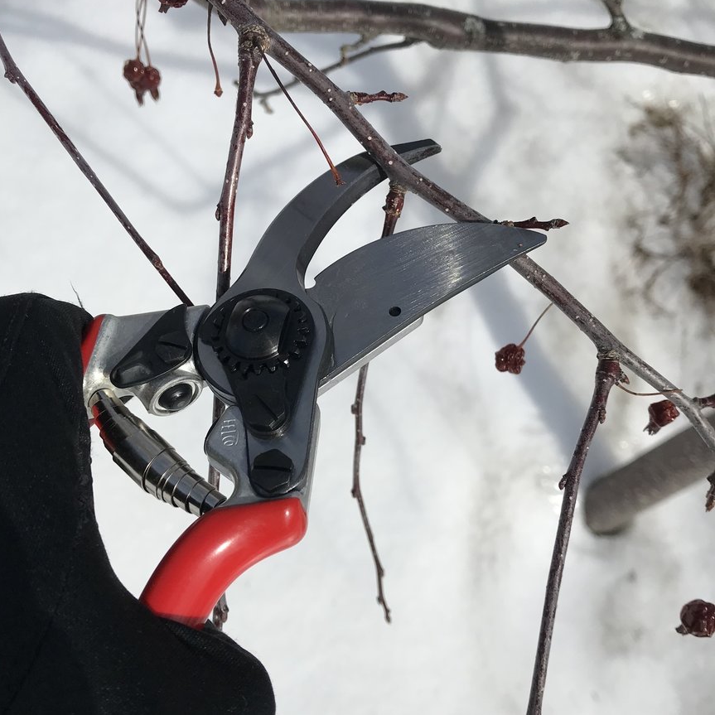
I need the width of the curved cutting blade at (407, 284). Use centimeters. Roughly is fine.
2 cm
depth from camera for the pruning shears
[A] 15 cm [B] 53 cm [C] 28 cm
C
What depth would a depth sensor at the camera report for the red handle grip at (219, 555)?
[A] 14 cm [B] 49 cm [C] 26 cm
C
